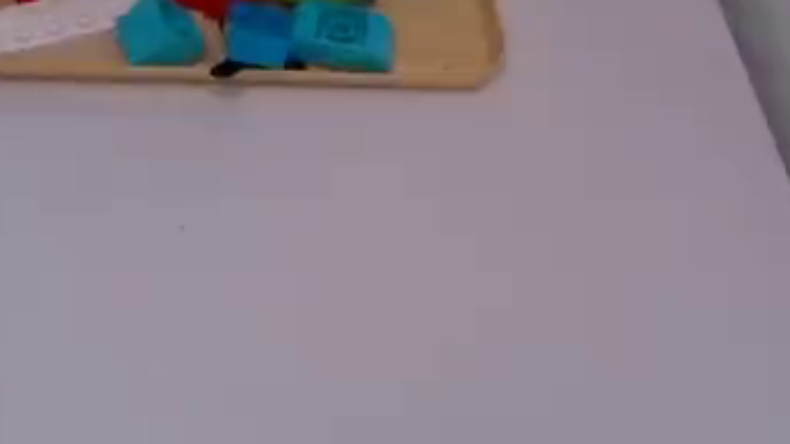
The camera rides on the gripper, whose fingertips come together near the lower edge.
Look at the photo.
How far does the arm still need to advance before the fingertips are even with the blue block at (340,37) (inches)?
15.7 inches

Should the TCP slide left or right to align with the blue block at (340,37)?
Left

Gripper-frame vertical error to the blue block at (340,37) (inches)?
Down 4.6 inches

